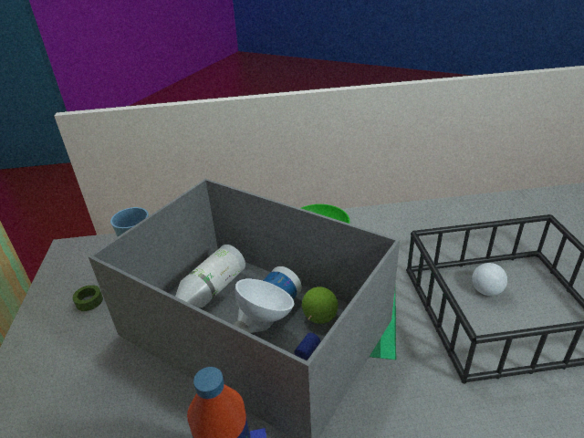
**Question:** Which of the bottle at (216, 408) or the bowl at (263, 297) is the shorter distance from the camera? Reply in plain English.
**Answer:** The bottle, it seems.

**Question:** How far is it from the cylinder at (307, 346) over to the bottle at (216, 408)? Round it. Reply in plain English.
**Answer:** That's roughly 25 cm.

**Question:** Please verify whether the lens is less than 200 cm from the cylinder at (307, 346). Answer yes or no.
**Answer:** Yes

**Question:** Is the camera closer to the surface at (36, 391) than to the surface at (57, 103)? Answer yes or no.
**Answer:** Yes

